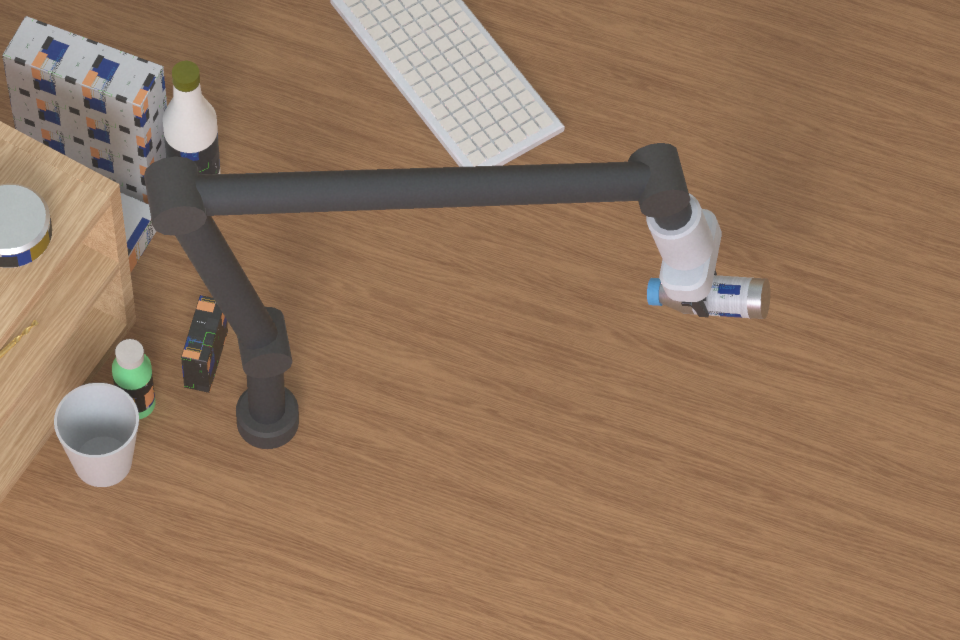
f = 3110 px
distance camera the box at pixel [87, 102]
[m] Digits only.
3.42
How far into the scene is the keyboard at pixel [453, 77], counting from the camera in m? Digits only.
3.65
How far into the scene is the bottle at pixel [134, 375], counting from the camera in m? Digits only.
3.35
